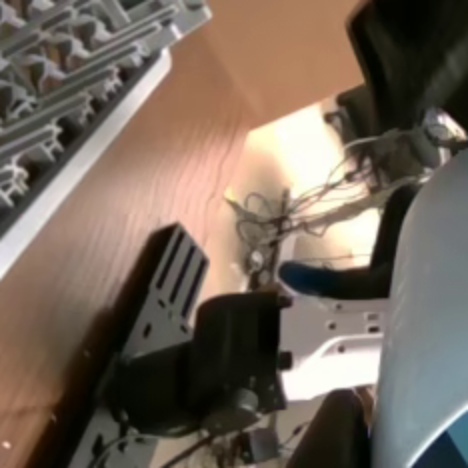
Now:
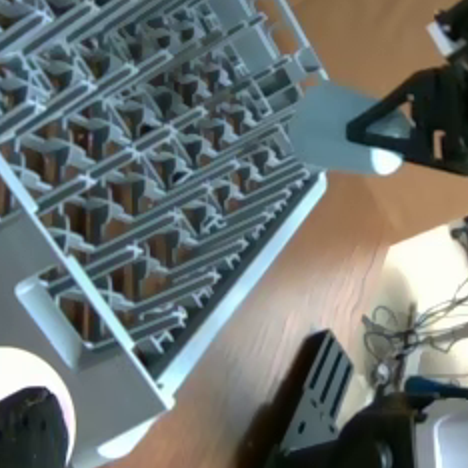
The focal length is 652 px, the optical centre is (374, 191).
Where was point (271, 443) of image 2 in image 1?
[110, 350]
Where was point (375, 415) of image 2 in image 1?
[222, 315]
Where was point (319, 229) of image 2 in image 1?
[164, 112]
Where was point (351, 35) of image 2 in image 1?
out of view
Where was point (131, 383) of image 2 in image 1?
out of view
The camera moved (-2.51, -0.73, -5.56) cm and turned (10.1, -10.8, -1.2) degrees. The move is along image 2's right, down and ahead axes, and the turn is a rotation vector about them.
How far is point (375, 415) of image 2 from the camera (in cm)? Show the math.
Match in image 1: (222, 315)
Lens distortion: small
Without the rotation = (222, 315) rotated by (-10.1, 10.8, 1.2) degrees = (340, 433)
Disparity in x = 340 - 375 = -35 px
Pixels from centre = 340 - 374 = -34 px
Depth = (focal length · move right - pixels from centre · move ahead) / disparity = (652 · (-2.51) - (-34) · (-5.56)) / (-35) = (-1636.52 - 189.04) / (-35) = -1825.56 / (-35) = 52.2 cm
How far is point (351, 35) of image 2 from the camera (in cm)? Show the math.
Match in image 1: out of view, so can't triangulate
Depth ≈ 95.1 cm
